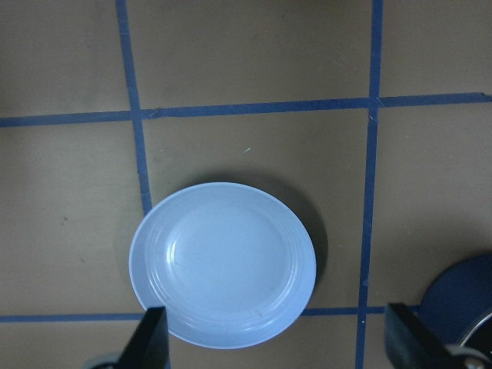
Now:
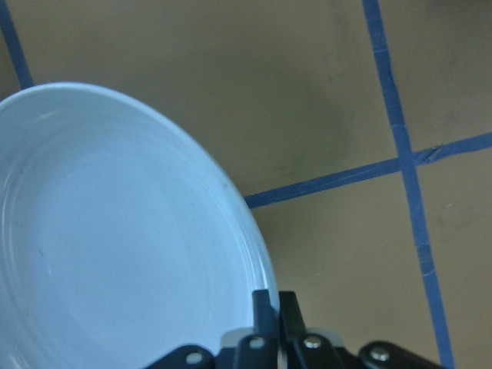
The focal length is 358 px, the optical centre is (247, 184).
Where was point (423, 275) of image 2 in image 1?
[142, 194]
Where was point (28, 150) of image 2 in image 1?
out of view
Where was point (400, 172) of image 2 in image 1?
[131, 121]
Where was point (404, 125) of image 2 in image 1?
[136, 89]
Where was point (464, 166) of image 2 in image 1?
[173, 125]
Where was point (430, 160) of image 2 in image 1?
[151, 117]
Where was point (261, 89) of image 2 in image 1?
[41, 41]
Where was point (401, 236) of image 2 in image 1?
[129, 164]
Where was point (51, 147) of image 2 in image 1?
out of view
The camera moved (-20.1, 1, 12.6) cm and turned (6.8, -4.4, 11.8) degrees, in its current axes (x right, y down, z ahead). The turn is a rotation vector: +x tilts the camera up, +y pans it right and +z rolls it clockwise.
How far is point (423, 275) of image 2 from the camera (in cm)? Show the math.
Same point in image 1: (142, 194)
Lens distortion: small
With the camera's turn undone = (142, 194) rotated by (-6.8, 4.4, -11.8) degrees = (178, 254)
Parallax in x = 178 − 423 = -245 px
Pixels from centre = 178 − 247 = -69 px
Depth = (focal length × move right − pixels from centre × move ahead) / parallax = (358 × (-20.1) − (-69) × 12.6) / (-245) = (-7195.8 − (-869.4)) / (-245) = -6326.4 / (-245) = 25.8 cm
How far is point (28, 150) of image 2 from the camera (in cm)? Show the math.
Same point in image 1: out of view, so can't triangulate
Depth by eye ≈ 19.5 cm
